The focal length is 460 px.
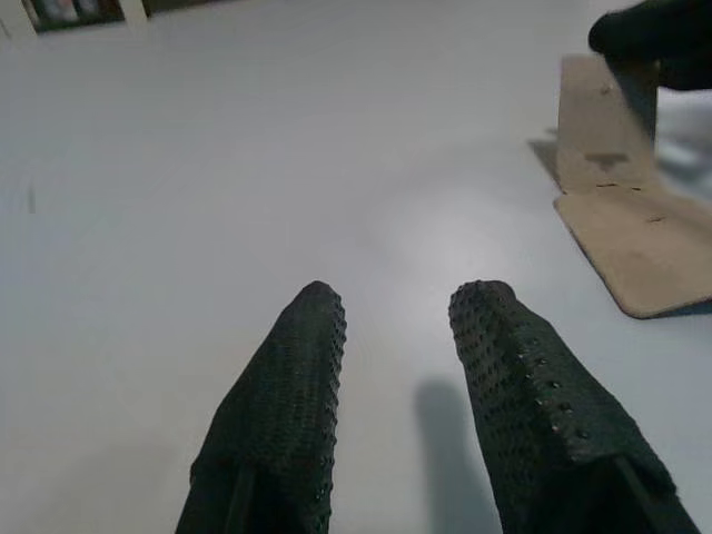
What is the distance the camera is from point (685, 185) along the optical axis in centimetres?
24.2

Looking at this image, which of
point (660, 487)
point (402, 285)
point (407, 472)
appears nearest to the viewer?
point (660, 487)

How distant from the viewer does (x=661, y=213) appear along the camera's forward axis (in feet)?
0.701

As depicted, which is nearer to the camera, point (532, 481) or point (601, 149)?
point (532, 481)

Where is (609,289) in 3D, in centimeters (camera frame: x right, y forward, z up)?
(9.9, 18.2, -1.0)

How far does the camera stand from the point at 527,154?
0.886 ft

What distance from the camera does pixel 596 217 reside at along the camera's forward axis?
0.216 metres

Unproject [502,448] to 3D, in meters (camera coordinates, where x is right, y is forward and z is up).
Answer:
(0.021, 0.067, -0.028)

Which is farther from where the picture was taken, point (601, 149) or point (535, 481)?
point (601, 149)

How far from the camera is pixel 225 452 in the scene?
0.199 feet

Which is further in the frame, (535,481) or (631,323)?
(631,323)

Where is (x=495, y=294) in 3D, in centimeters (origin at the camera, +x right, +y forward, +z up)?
(2.5, 8.6, -0.6)

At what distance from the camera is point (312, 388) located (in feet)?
0.217

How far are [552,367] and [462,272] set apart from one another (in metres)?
0.133

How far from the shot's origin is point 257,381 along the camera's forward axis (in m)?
0.067

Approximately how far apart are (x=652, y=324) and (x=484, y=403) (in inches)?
4.85

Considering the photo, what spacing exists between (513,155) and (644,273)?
11.5 centimetres

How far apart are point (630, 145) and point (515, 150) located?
0.198 feet

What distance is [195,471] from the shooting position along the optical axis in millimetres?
62

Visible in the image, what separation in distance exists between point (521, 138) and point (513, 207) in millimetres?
75

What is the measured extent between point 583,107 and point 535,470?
0.751ft

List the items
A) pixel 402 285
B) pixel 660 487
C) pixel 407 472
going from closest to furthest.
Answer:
pixel 660 487 → pixel 407 472 → pixel 402 285

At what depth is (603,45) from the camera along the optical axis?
0.233 m
